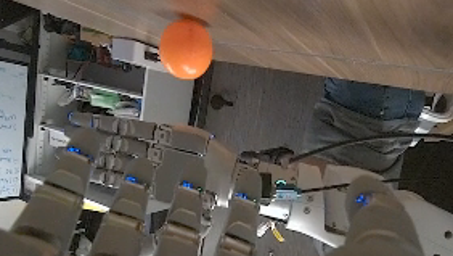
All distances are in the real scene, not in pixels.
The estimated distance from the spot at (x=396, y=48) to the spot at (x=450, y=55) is 6 cm.
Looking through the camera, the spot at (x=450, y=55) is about 41 cm away.
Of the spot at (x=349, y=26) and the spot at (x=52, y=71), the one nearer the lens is the spot at (x=349, y=26).
